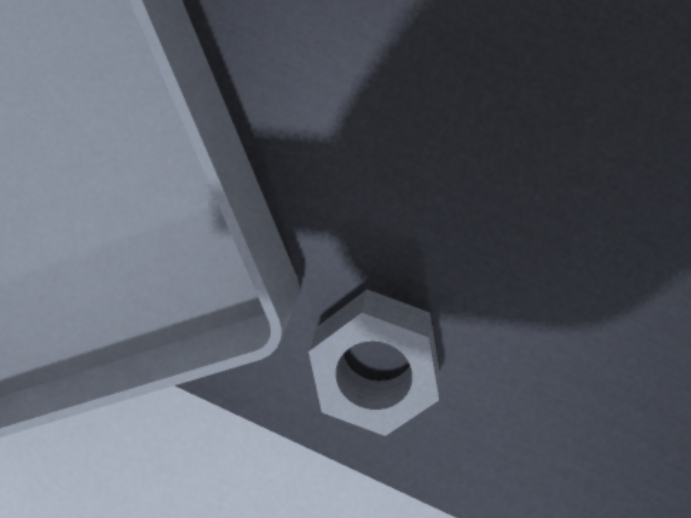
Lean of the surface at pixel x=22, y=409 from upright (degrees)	0
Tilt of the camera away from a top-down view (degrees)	20
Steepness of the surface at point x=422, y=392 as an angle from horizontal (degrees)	0
